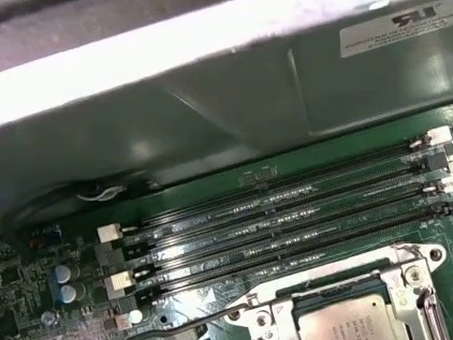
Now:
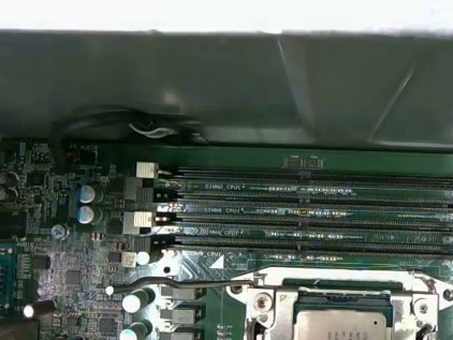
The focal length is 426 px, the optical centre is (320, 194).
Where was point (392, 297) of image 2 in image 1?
[382, 275]
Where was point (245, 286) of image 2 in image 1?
[241, 311]
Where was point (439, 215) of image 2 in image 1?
[402, 182]
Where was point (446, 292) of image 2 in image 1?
[432, 253]
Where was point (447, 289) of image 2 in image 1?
[432, 249]
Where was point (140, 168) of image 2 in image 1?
[102, 233]
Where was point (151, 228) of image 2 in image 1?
[136, 285]
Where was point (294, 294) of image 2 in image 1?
[289, 302]
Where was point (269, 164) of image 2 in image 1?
[226, 188]
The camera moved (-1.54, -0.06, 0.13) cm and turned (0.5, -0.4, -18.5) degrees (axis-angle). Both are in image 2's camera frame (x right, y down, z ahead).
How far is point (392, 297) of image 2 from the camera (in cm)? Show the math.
Match in image 1: (382, 275)
Lens distortion: small
With the camera's turn undone = (382, 275) rotated by (-0.5, 0.4, 18.5) degrees = (356, 295)
Parallax in x = 356 - 392 = -36 px
Pixels from centre = 356 - 320 = 36 px
Depth = (focal length · move right - pixels from centre · move ahead) / parallax = (426 · (-1.54) - 36 · 0.13) / (-36) = (-656.04 - 4.68) / (-36) = -660.72 / (-36) = 18.4 cm
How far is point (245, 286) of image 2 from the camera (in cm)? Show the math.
Match in image 1: (241, 311)
Lens distortion: small
With the camera's turn undone = (241, 311) rotated by (-0.5, 0.4, 18.5) degrees = (210, 284)
Parallax in x = 210 - 245 = -35 px
Pixels from centre = 210 - 320 = -110 px
Depth = (focal length · move right - pixels from centre · move ahead) / parallax = (426 · (-1.54) - (-110) · 0.13) / (-35) = (-656.04 - (-14.3)) / (-35) = -641.74 / (-35) = 18.3 cm
